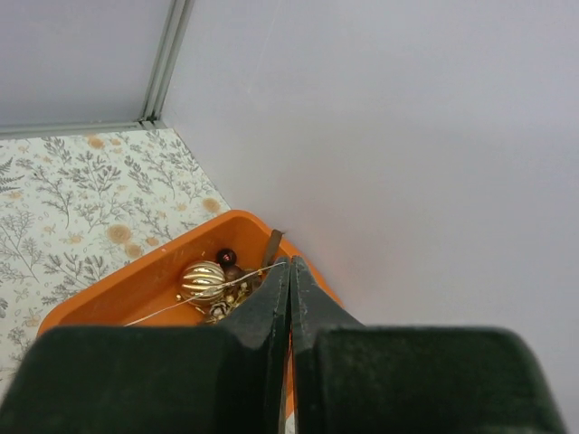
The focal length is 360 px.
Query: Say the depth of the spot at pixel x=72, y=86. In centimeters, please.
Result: Around 69.4 centimeters.
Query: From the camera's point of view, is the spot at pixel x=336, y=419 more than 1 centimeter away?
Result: Yes.
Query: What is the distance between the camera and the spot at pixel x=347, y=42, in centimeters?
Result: Around 50.3 centimeters.
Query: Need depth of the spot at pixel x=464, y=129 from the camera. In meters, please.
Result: Around 0.436 meters.
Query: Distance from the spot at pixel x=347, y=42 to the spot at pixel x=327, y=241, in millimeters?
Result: Around 316 millimeters.
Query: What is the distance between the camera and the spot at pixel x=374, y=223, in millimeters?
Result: Around 554 millimeters.
